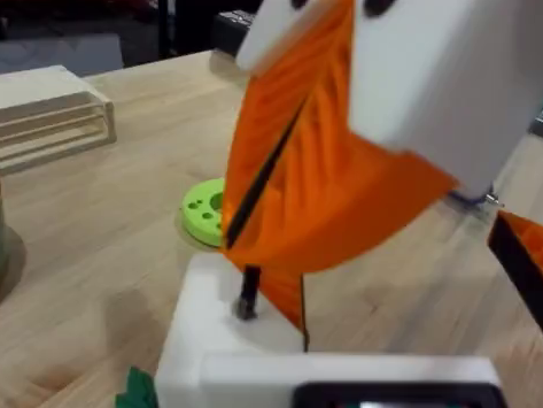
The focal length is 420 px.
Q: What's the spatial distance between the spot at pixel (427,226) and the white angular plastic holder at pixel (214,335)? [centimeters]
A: Around 40.3 cm
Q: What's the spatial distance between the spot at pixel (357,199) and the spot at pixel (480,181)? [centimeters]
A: Around 3.2 cm
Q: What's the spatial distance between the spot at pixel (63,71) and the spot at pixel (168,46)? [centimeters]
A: Around 256.0 cm
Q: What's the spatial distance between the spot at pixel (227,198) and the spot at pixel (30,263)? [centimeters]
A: Around 27.3 cm
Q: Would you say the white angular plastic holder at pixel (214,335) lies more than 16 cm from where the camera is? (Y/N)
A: N
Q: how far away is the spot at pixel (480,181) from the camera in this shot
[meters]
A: Around 0.102 m
